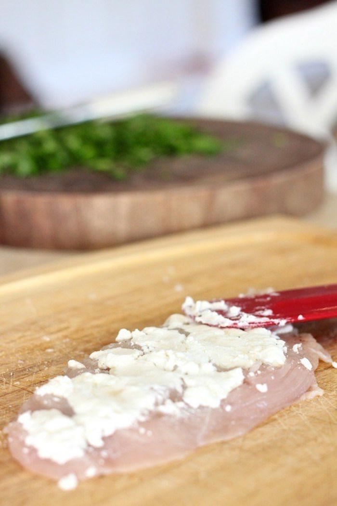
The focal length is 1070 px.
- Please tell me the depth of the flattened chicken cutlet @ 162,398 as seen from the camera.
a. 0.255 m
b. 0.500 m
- b
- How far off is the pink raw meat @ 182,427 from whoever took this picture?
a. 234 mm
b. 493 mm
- b
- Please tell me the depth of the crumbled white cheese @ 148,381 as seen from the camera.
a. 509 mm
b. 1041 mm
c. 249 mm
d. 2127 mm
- a
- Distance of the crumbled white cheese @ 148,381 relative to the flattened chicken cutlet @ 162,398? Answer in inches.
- 0.5 in
